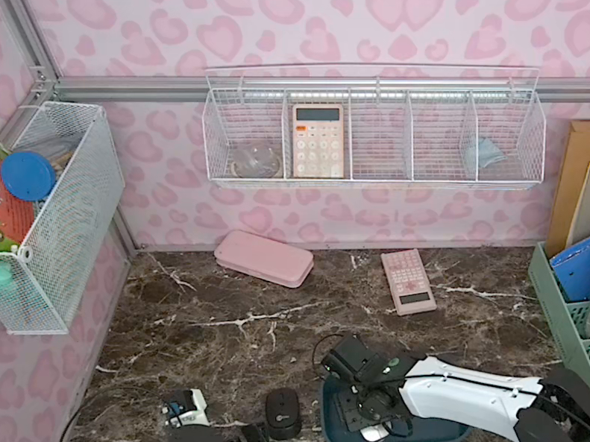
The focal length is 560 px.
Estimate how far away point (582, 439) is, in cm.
57.1
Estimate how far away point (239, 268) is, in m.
1.182
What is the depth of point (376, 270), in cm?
119.4
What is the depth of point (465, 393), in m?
0.632
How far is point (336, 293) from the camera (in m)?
1.153
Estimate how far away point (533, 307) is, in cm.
112.5
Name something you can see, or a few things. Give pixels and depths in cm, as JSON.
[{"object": "black mouse", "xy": [283, 405], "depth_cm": 95.7}, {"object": "white mesh side basket", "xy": [39, 290], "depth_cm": 74.6}, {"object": "pink pencil case", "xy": [249, 253], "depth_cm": 120.0}, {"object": "blue folder", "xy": [576, 271], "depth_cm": 102.1}]
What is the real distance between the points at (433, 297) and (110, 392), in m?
0.633
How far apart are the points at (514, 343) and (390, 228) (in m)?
0.376
